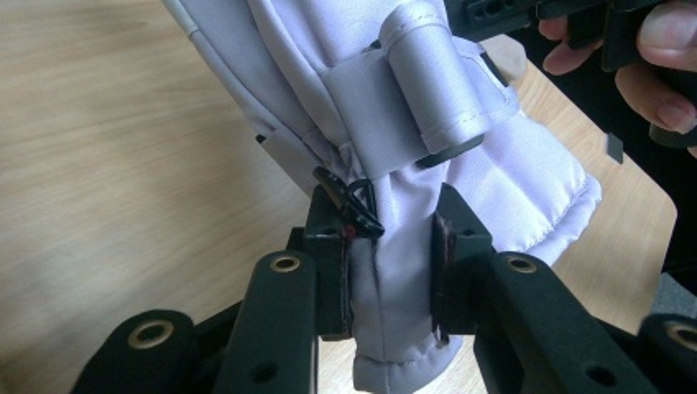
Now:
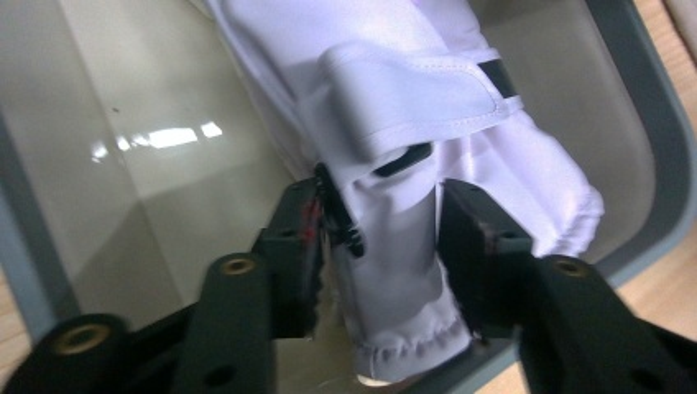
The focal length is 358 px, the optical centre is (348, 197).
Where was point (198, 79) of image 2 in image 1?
out of view
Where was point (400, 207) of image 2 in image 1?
moved
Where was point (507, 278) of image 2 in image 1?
on the gripper
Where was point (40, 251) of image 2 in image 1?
out of view
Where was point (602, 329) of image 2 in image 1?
on the gripper
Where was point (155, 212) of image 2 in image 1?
out of view
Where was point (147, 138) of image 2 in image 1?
out of view
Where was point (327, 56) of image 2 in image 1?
moved
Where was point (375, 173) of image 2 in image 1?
moved
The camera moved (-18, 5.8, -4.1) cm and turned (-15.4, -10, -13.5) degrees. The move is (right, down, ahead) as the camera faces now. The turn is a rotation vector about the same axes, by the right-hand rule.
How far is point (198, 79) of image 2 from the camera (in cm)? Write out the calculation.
Same point in image 1: out of view, so can't triangulate
Depth by eye ≈ 16.4 cm
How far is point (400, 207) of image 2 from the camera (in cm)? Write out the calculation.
Same point in image 1: it moved, so can't triangulate
Depth by eye ≈ 8.4 cm
